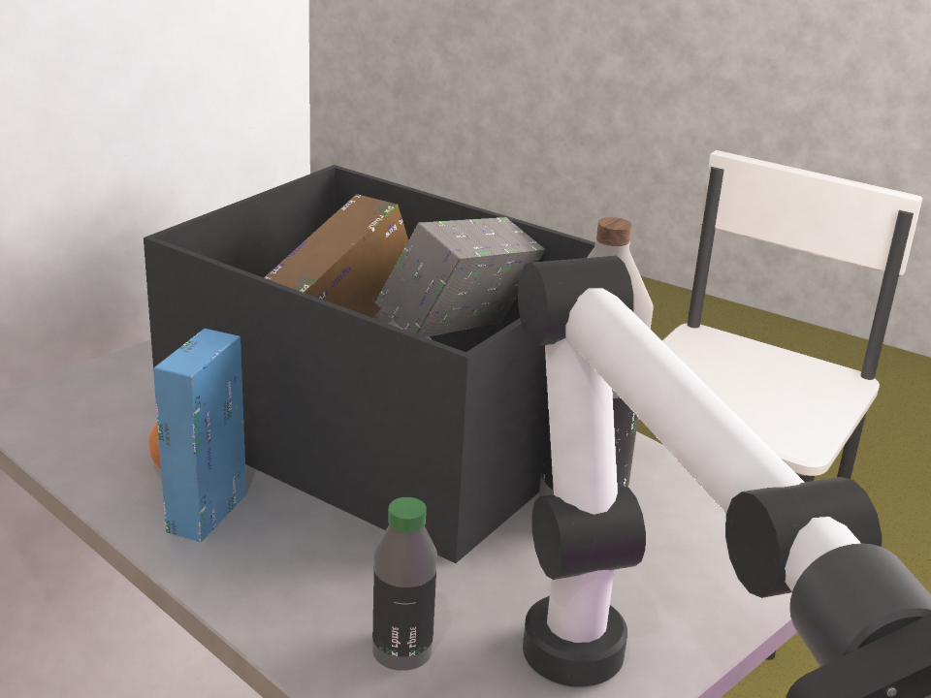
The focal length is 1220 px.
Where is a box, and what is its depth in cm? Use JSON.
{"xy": [201, 432], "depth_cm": 111.1}
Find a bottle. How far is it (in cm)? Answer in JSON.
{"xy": [404, 588], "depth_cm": 97.8}
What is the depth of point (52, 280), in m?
1.452
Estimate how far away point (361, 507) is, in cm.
119.7
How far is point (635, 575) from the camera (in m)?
1.147
